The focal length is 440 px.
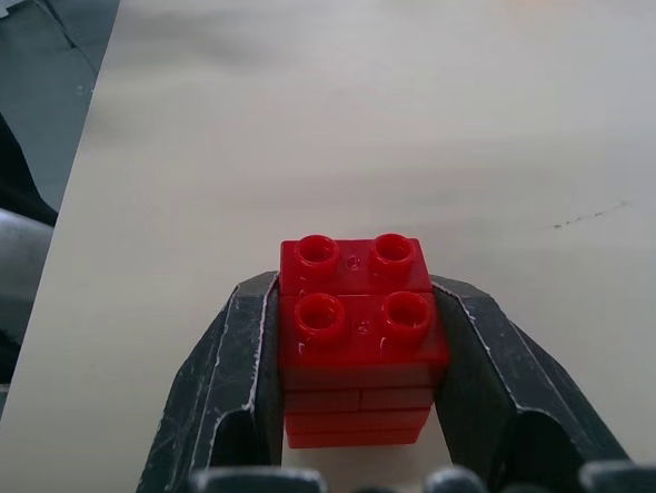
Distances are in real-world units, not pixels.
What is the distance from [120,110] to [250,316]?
16.2 cm

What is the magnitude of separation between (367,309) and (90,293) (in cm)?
9.6

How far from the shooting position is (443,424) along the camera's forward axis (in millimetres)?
81

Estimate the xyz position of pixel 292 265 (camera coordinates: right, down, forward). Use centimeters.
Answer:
(-0.7, 0.4, 9.0)

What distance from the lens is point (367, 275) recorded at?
0.09 m

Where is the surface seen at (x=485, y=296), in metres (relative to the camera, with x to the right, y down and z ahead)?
(0.028, 0.009, 0.079)

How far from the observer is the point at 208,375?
6.3 centimetres

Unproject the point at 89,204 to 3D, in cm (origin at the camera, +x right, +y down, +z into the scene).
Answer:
(-8.8, -1.6, 15.8)

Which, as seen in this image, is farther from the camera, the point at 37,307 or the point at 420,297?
the point at 37,307

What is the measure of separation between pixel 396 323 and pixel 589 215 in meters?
0.10

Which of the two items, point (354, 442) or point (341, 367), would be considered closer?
point (341, 367)

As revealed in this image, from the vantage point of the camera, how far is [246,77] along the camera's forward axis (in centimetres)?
20.6

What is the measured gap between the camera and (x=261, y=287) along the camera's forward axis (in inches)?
3.31

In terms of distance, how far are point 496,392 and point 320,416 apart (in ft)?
0.12

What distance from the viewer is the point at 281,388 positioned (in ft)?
0.26

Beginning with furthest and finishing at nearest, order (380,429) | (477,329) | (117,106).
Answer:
(117,106) → (380,429) → (477,329)

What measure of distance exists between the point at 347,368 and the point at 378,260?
0.072ft

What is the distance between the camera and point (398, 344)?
0.08m

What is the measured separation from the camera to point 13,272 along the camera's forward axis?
1.110 ft

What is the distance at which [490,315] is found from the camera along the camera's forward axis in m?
0.07

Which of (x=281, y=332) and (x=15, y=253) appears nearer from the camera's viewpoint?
(x=281, y=332)

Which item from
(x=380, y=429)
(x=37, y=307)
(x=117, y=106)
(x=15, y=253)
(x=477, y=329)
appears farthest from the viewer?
(x=15, y=253)
